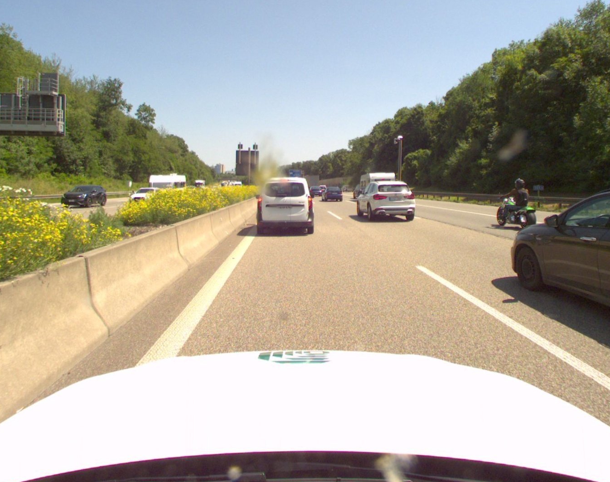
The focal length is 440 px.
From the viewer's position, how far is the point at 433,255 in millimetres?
9521

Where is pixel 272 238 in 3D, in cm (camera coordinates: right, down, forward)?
(-98, -10, 1271)

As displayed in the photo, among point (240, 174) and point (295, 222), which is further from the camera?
point (240, 174)

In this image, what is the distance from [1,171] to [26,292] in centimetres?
5322

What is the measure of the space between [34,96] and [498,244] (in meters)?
36.8

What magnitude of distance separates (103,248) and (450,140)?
200 ft

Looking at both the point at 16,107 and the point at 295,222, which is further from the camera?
the point at 16,107

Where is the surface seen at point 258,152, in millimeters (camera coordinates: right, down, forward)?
(-3861, -7016, 34270)

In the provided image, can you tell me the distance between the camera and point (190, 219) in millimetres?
9288

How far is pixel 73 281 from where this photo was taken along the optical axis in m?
4.19

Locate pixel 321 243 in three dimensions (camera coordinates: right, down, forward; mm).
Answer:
(396, 15, 11744)

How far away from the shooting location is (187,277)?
292 inches

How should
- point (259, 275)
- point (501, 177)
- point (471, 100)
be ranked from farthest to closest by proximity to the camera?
1. point (471, 100)
2. point (501, 177)
3. point (259, 275)

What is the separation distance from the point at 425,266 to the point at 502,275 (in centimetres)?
130

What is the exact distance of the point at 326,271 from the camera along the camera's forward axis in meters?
7.89

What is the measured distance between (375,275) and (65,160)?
6565 centimetres

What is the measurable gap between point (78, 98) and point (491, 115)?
64.3 metres

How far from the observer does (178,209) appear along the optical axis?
10.3 m

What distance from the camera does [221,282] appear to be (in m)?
6.99

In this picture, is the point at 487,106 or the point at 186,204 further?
the point at 487,106

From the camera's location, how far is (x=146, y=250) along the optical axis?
6239 mm

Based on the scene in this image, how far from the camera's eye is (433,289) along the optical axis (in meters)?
6.59

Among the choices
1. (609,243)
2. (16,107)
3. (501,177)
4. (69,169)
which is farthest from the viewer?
(69,169)
